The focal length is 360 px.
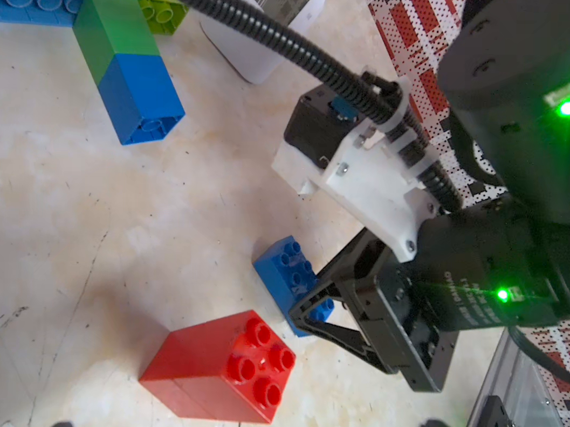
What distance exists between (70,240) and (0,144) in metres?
0.056

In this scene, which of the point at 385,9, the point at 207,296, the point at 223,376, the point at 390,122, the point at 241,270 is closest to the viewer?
the point at 223,376

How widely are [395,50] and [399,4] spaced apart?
64 mm

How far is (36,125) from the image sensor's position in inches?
7.37

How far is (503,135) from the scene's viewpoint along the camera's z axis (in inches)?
4.61

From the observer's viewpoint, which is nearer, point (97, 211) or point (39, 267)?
point (39, 267)

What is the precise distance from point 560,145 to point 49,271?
0.206 m

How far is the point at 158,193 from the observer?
22.8 centimetres

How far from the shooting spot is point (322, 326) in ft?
0.797

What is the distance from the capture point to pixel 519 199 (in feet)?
0.465

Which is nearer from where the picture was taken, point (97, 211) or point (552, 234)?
point (552, 234)

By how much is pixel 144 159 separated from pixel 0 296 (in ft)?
0.362

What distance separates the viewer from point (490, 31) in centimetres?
13.1

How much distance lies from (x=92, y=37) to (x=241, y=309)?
18.4 cm

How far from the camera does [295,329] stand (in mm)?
270

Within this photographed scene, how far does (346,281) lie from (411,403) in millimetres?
234

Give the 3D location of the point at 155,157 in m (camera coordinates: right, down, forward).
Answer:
(-0.087, -0.034, 0.235)

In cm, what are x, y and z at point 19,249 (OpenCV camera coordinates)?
(-12.8, 1.6, 16.2)

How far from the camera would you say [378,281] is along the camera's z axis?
0.174 metres

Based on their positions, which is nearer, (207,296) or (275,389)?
(275,389)

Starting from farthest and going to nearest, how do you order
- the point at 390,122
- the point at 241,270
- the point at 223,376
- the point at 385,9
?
the point at 385,9 → the point at 241,270 → the point at 390,122 → the point at 223,376

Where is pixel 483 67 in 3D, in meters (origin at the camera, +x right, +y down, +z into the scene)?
(0.059, -0.041, 0.121)

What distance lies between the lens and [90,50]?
215 mm
